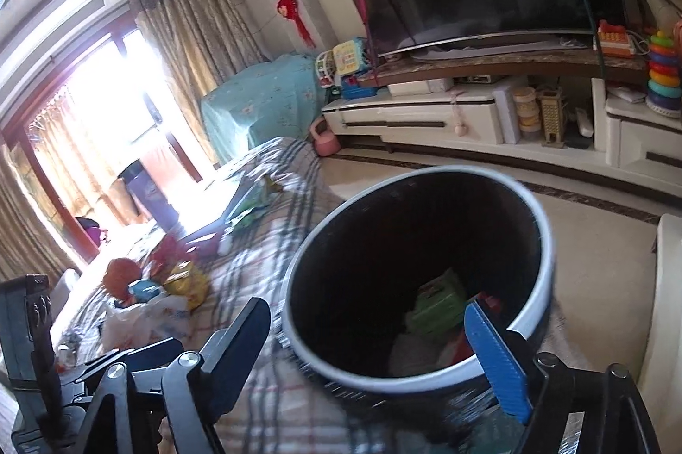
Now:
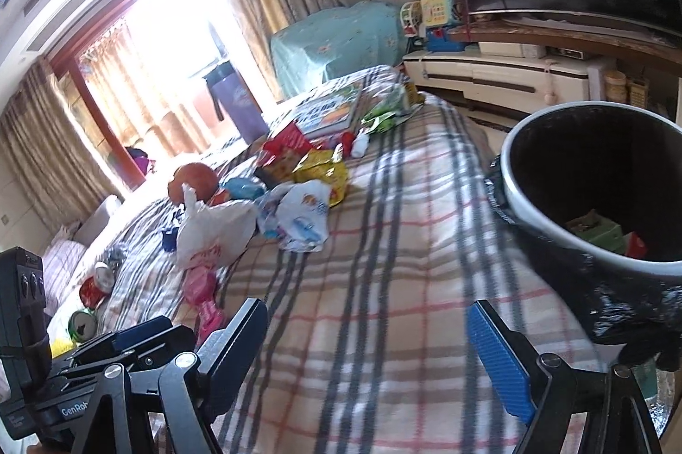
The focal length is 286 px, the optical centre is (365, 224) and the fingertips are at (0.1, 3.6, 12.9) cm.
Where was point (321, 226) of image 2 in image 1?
[182, 326]
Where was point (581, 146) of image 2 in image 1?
[408, 220]
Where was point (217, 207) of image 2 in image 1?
[124, 311]
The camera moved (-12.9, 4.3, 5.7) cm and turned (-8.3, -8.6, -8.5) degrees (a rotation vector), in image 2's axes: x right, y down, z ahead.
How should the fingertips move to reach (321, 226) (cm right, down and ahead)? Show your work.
Match in image 1: (182, 326)
Lens distortion: too large to triangulate
Depth by eye ~ 22.0 cm
Right of the camera = (x - centre x) * depth / focal length = (321 - 365) * 22.0 / 286 = -3.4 cm
Down from the camera = (y - centre y) * depth / focal length = (226 - 224) * 22.0 / 286 = 0.2 cm
Offset = (right, down, depth) - fingertips = (-3.4, 0.2, 22.0) - (0.1, 3.6, 12.9) = (-3.5, -3.4, 9.1) cm
Between the fingers? no
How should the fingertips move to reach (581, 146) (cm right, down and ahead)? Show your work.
Match in image 1: (408, 220)
Lens distortion: too large to triangulate
Depth by eye ~ 21.7 cm
Right of the camera ~ 21.5 cm
Down from the camera ~ -7.7 cm
Offset = (right, down, depth) - fingertips = (21.5, -7.7, 21.7) - (0.1, 3.6, 12.9) = (21.4, -11.3, 8.8) cm
Between the fingers? no
